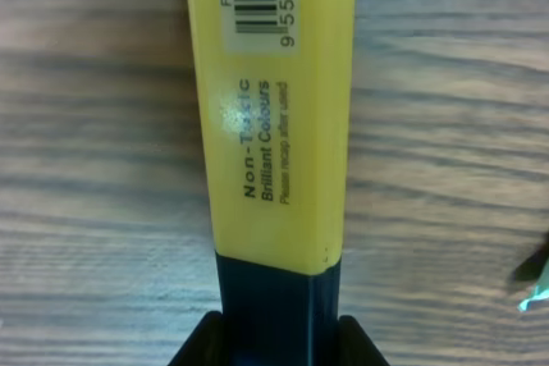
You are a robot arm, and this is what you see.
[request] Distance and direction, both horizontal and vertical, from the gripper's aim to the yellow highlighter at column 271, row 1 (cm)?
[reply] left by 0.2 / up by 7.0
